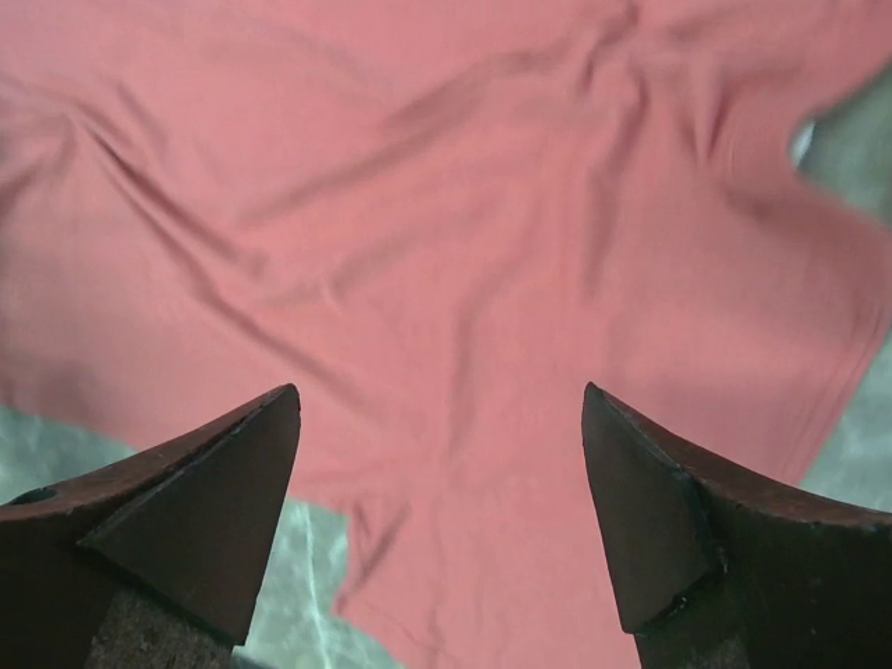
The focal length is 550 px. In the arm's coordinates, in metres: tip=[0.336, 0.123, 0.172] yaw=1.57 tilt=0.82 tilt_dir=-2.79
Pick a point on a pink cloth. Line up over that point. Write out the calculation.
Pink cloth: at (438, 215)
Going straight down, the gripper lands at: (552, 332)
Offset right in the picture ~ -0.064 m
Offset up in the picture ~ 0.064 m
Picture right, in the arm's axes = (cos(yaw), sin(yaw)) = (cos(1.57), sin(1.57)) = (0.001, 1.000)
Picture up, in the arm's axes = (-sin(yaw), cos(yaw)) = (-1.000, 0.001)
Move = offset right * picture right + offset up * picture up = -0.064 * (0.001, 1.000) + 0.064 * (-1.000, 0.001) = (-0.064, -0.064) m
Goal = tip + move = (0.336, 0.123) + (-0.064, -0.064) = (0.272, 0.059) m
Distance to move = sqrt((-0.064)**2 + (-0.064)**2) = 0.091 m
Lined up already (within 0.02 m)? 0.091 >= 0.02, so no
